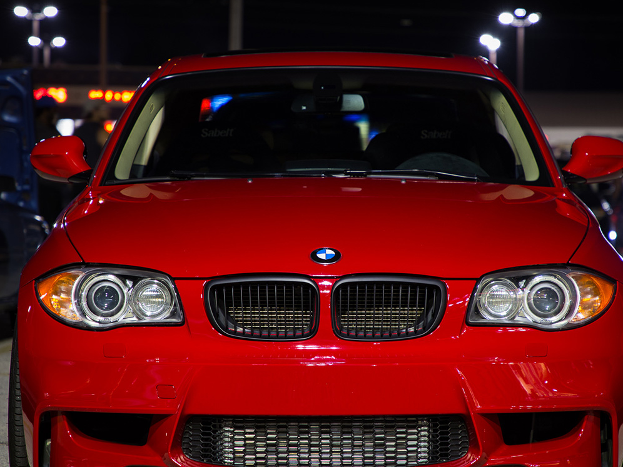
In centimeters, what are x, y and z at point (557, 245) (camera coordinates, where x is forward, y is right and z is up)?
(343, 77, -4)

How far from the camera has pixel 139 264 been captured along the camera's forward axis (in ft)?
11.0

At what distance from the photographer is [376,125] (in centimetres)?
532

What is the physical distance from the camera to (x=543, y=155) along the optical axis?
4.34 m

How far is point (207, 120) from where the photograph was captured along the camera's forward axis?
4.97 m

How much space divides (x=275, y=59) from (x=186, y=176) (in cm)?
96

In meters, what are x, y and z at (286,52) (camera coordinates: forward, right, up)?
(5.04, -0.11, 0.84)

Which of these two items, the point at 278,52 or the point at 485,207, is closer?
the point at 485,207

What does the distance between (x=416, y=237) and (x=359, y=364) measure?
0.49 meters

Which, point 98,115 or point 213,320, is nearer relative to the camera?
point 213,320

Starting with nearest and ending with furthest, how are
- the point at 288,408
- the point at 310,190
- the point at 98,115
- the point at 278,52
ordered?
the point at 288,408
the point at 310,190
the point at 278,52
the point at 98,115

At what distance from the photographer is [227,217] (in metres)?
3.58

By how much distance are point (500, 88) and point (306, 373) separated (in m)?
2.07

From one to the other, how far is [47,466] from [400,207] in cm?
142

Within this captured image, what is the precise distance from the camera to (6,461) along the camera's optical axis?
4409 mm

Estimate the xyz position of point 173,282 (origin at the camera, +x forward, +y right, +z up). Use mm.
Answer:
(3305, -419, -148)

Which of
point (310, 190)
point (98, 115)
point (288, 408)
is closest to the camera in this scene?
point (288, 408)

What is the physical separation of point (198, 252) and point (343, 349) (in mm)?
553

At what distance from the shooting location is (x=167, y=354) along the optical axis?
10.5 feet

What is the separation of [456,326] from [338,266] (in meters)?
0.40

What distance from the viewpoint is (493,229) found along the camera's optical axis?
3.50 metres

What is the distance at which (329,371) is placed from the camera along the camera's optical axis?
3176mm

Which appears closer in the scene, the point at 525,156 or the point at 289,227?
the point at 289,227
